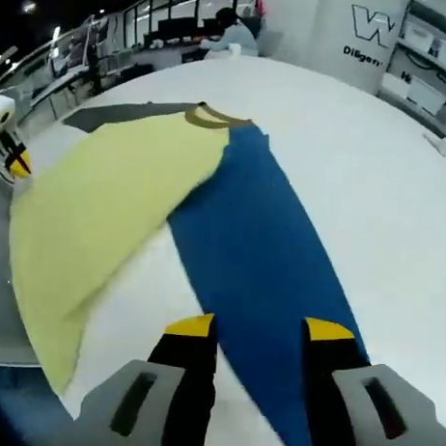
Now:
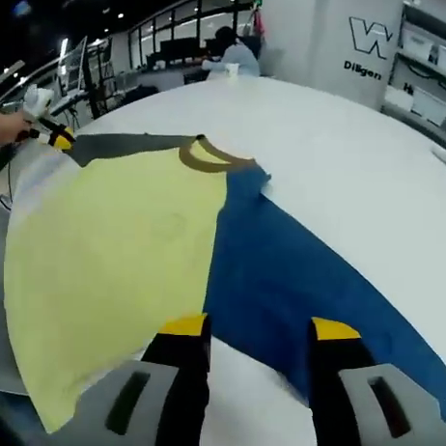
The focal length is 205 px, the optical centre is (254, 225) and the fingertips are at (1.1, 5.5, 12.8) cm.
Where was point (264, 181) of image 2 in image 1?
[261, 138]
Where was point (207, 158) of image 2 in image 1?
[209, 119]
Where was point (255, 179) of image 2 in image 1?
[253, 136]
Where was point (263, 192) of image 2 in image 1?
[262, 149]
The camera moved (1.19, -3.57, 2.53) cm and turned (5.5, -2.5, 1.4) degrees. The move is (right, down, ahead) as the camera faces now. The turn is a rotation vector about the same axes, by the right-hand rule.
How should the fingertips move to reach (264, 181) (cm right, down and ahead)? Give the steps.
In image 1: (261, 138)
Lens distortion: too large to triangulate
Depth by eye ≈ 24.6 cm
Right of the camera = (x − centre x) × depth ÷ focal length = (264 − 254) × 24.6 ÷ 205 = 1.2 cm
Down from the camera = (y − centre y) × depth ÷ focal length = (181 − 225) × 24.6 ÷ 205 = -5.3 cm
Offset = (right, down, depth) − fingertips = (1.2, -5.3, 24.6) − (1.1, 5.5, 12.8) = (0.1, -10.8, 11.8) cm
Between the fingers? no
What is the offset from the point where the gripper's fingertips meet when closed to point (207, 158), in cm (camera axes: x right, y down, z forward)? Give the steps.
In image 1: (209, 119)
Lens distortion: too large to triangulate
Depth by eye ≈ 28.2 cm
Right of the camera ≈ -6.9 cm
Down from the camera ≈ -9.7 cm
Offset = (right, down, depth) − fingertips = (-6.9, -9.7, 28.2) − (1.1, 5.5, 12.8) = (-8.0, -15.2, 15.4) cm
Between the fingers? no
